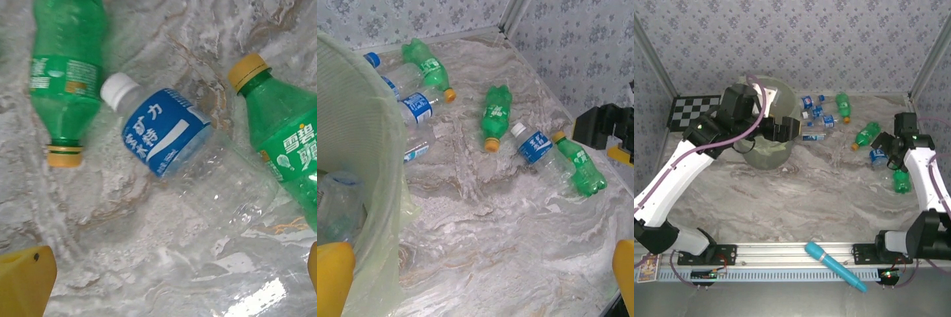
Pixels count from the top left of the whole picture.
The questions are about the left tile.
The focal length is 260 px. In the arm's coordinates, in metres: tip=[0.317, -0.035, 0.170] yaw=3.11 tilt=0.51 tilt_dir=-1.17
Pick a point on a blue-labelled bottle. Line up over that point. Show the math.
Blue-labelled bottle: pixel (178, 148)
Going straight down, the gripper lands at: (218, 199)
Gap right in the picture: about -0.022 m
Gap up in the picture: about 0.044 m
Picture right, in the arm's axes = (cos(yaw), sin(yaw)) = (cos(3.11), sin(3.11)) = (-1.000, 0.032)
Picture up, in the arm's axes = (-sin(yaw), cos(yaw)) = (-0.032, -1.000)
Move = gap right * picture right + gap up * picture up = -0.022 * (-1.000, 0.032) + 0.044 * (-0.032, -1.000) = (0.021, -0.045) m
Target = tip + move = (0.317, -0.035) + (0.021, -0.045) = (0.338, -0.080) m
Distance to move = sqrt(0.021^2 + (-0.045)^2) = 0.050 m
Lined up to begin with (within 0.02 m)? 0.050 >= 0.02, so no
